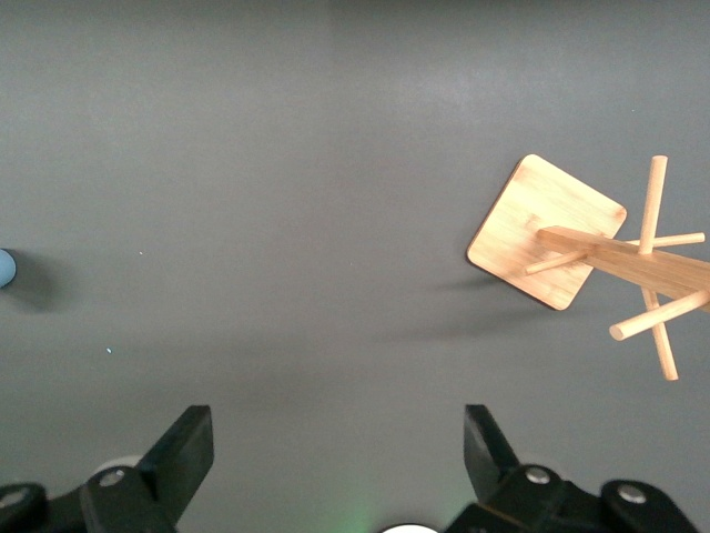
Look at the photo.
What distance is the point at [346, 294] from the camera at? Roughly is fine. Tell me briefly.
Looking through the camera, the point at [346, 294] is about 60 centimetres away.

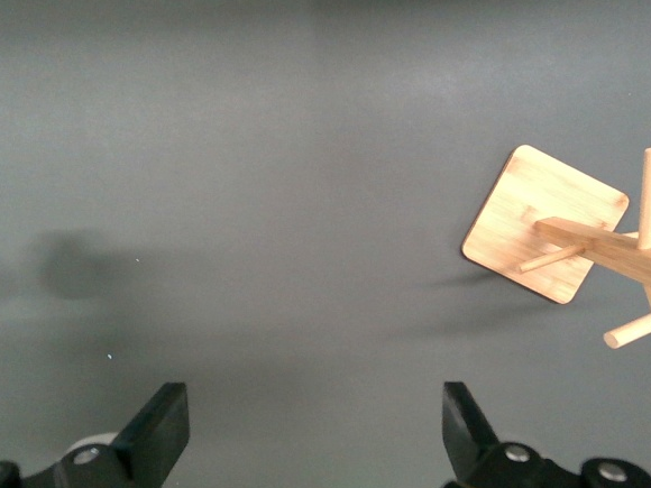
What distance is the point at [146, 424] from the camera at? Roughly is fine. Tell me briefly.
Looking through the camera, the point at [146, 424] is about 12 centimetres away.

